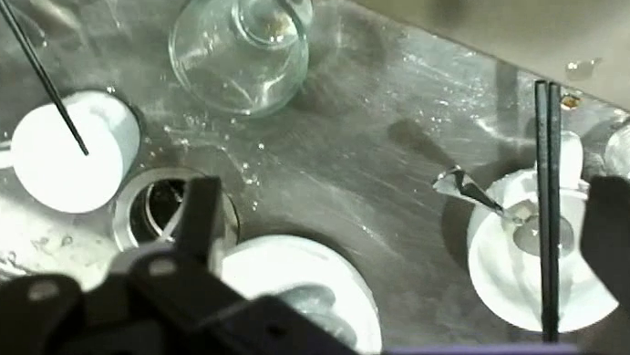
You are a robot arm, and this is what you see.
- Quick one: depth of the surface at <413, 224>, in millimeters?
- Approx. 567 millimeters.
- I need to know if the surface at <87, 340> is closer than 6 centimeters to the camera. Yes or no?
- No.
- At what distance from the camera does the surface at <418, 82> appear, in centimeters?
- Approx. 51.8 centimeters.
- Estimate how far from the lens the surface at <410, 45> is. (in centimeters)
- Approx. 50.6 centimeters.
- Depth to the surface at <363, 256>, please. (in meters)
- Approx. 0.584 meters.
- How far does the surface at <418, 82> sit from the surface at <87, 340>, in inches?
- Approx. 17.4 inches.
